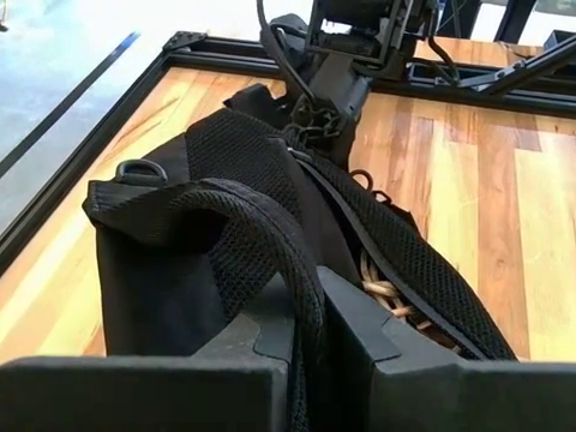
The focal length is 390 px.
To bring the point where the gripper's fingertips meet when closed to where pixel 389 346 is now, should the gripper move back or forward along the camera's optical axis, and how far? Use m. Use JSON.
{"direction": "back", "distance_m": 0.046}

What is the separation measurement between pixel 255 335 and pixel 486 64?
0.726 metres

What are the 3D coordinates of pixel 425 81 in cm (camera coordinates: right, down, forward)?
(20.9, -20.6, 60.3)

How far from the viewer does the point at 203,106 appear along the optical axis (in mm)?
614

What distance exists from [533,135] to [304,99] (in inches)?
14.97

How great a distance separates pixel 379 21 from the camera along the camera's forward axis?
0.346m

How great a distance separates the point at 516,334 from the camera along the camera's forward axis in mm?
377

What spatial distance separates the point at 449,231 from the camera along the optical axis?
0.453m

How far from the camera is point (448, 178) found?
1.653ft

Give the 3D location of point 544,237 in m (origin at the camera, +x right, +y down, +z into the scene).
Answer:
(0.286, 0.024, 0.446)

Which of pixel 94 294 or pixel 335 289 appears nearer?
pixel 335 289

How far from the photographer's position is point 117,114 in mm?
583

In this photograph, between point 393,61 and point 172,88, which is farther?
point 172,88

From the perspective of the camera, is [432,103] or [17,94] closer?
[432,103]

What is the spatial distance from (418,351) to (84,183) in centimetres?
54.4

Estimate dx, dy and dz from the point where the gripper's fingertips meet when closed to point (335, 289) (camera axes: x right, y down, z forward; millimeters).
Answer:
(6, -4, -23)

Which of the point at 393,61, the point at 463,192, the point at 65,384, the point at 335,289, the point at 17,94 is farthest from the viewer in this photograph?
the point at 17,94

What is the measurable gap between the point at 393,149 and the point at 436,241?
155 millimetres

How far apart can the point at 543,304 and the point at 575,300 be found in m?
0.033

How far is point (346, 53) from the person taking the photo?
0.367m

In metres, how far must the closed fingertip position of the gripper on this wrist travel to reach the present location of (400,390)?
0.063

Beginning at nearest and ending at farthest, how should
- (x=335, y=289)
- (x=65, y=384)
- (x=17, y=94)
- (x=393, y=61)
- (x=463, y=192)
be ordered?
1. (x=65, y=384)
2. (x=335, y=289)
3. (x=393, y=61)
4. (x=463, y=192)
5. (x=17, y=94)

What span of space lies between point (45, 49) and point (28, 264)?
7.743 ft

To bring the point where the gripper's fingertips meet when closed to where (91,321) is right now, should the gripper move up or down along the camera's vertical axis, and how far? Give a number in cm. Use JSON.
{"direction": "down", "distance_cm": 8.9}

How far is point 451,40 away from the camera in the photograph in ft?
2.305

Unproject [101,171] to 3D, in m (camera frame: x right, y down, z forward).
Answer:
(-0.260, -0.063, 0.528)

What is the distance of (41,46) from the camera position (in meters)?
2.242
